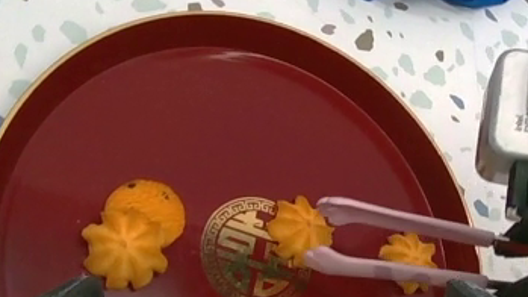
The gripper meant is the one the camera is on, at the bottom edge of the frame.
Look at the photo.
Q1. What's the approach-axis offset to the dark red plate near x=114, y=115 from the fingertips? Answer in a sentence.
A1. In the gripper's forward direction, the gap from the tips to the dark red plate near x=114, y=115 measures 18.0 centimeters.

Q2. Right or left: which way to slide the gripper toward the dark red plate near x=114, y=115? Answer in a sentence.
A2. To grasp the dark red plate near x=114, y=115, the jaws have to slide left.

